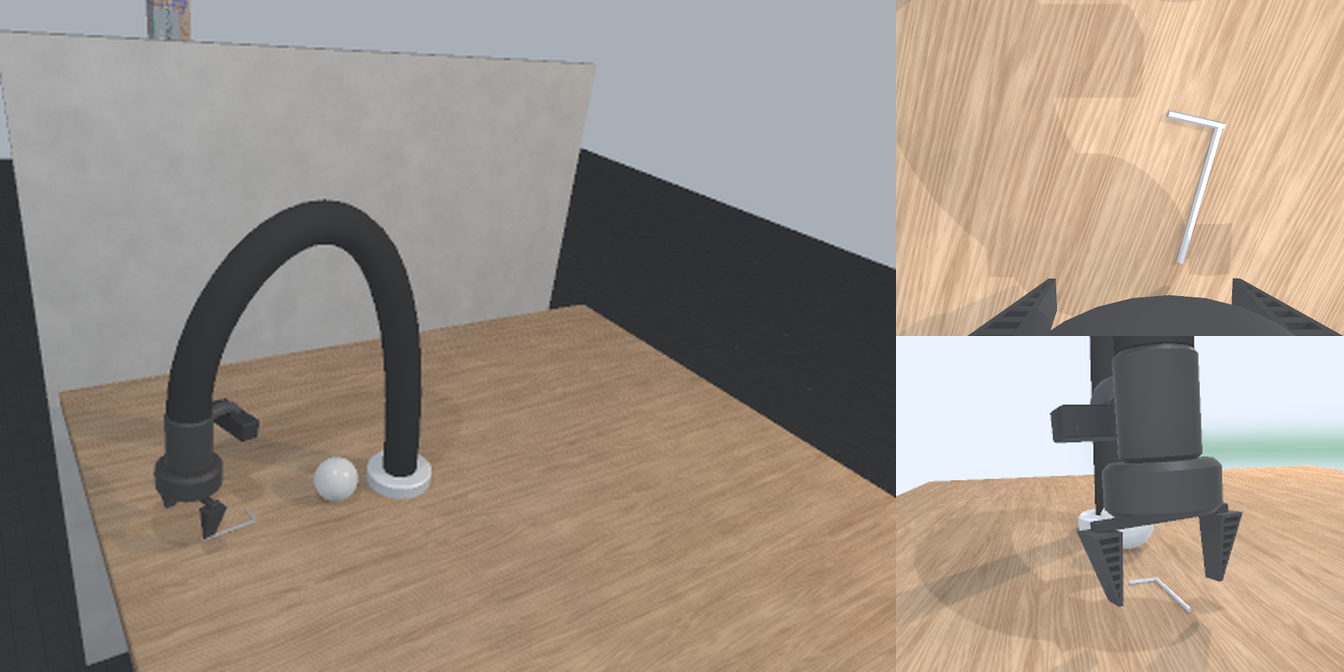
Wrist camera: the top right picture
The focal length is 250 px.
the hex key fingertip range ... 5.9 cm.
